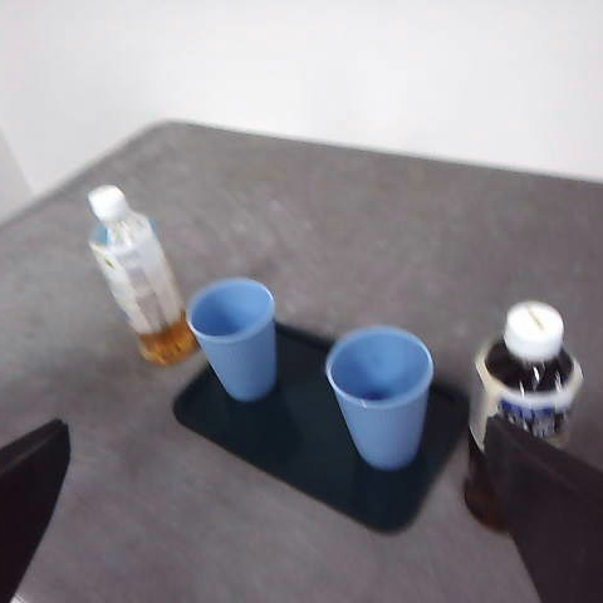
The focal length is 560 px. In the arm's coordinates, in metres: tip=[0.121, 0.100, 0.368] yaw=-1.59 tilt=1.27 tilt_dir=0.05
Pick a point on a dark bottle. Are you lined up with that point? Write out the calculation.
Dark bottle: at (520, 401)
Spot straight below the gripper: below the picture
Error right in the picture ~ 0.110 m
Error up in the picture ~ 0.151 m
Picture right, in the arm's axes = (cos(yaw), sin(yaw)) = (cos(-1.59), sin(-1.59)) = (-0.019, -1.000)
Picture up, in the arm's axes = (-sin(yaw), cos(yaw)) = (1.000, -0.019)
Move = error right * picture right + error up * picture up = 0.110 * (-0.019, -1.000) + 0.151 * (1.000, -0.019) = (0.149, -0.113) m
Target = tip + move = (0.121, 0.100) + (0.149, -0.113) = (0.270, -0.013) m
Distance to move = sqrt(0.149**2 + (-0.113)**2) = 0.187 m
Lined up (within 0.02 m)? 0.187 >= 0.02, so no
